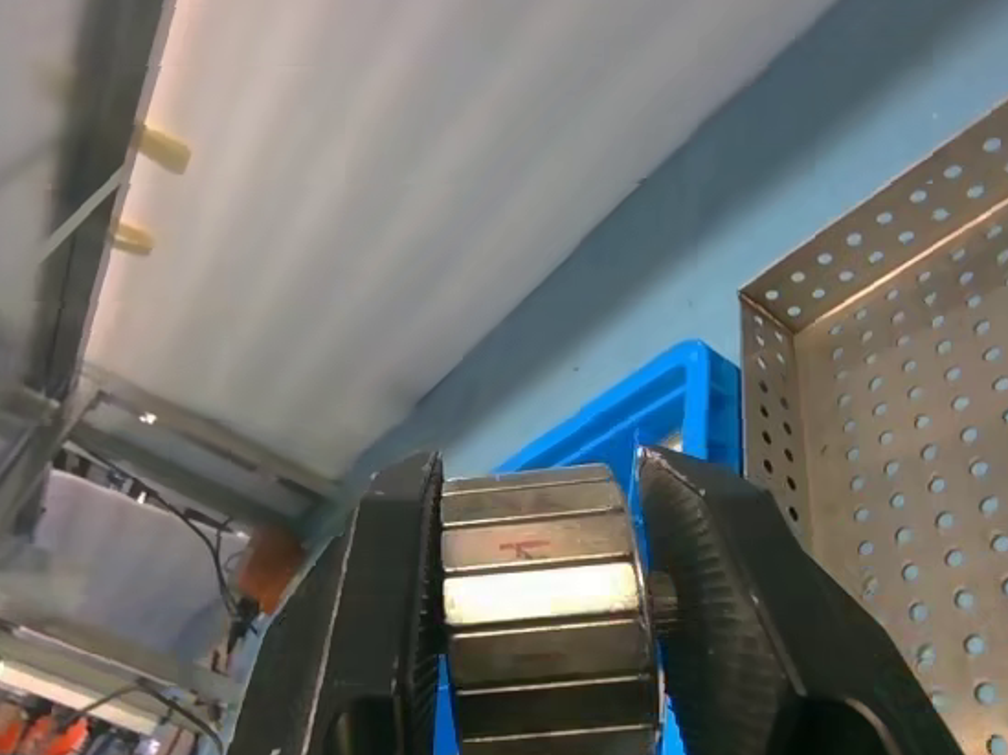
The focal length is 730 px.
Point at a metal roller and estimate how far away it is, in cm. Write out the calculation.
Position in the image: (549, 638)
Edges: (449, 636), (649, 613)
Span in pixels = √((649 − 449)² + (636 − 613)²) = 201 px
Real span ≈ 2.2 cm
Depth = focal length × real span / span in pixels = 730 × 2.2 / 201 = 8.0 cm
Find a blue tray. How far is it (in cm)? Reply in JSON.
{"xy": [643, 408], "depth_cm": 37.8}
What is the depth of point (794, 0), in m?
0.531
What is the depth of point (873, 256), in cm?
33.6
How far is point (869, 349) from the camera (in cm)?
32.7
